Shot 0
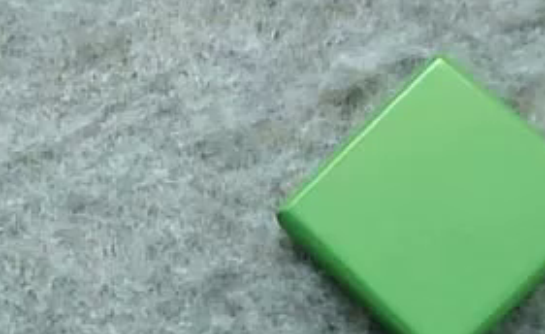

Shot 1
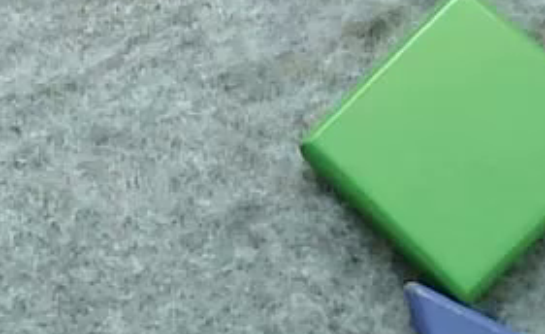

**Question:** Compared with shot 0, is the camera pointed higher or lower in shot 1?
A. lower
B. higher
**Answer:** A. lower

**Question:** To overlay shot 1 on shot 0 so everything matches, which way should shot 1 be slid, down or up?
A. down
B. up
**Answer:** A. down

